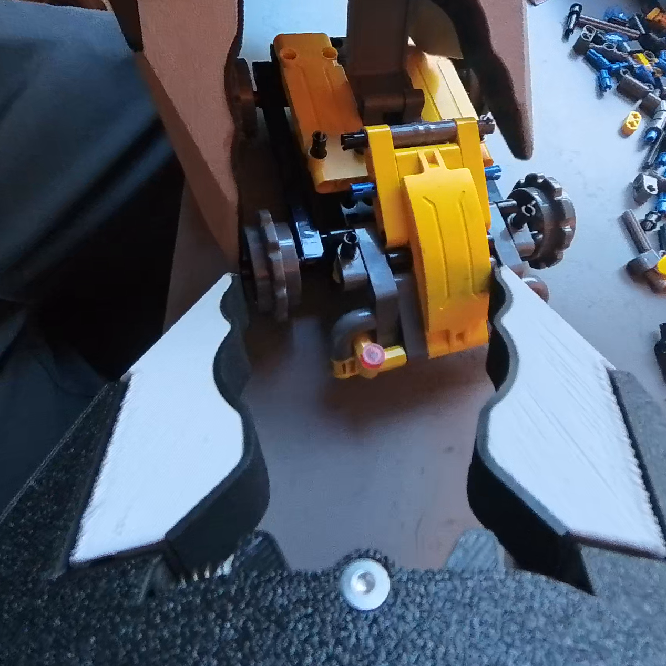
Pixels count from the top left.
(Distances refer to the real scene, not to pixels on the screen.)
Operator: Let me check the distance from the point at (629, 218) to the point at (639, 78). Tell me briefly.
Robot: ~0.109 meters
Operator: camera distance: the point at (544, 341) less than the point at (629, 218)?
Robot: Yep.
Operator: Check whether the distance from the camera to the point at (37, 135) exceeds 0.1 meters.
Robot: Yep.
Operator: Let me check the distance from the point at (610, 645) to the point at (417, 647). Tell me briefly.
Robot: Just about 0.021 meters.
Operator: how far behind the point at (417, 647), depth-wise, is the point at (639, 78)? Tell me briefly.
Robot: The point at (639, 78) sits 0.185 meters further back.
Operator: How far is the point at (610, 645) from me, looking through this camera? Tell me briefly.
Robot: Its depth is about 0.046 meters.
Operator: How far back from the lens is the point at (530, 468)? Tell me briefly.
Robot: Roughly 0.069 meters.
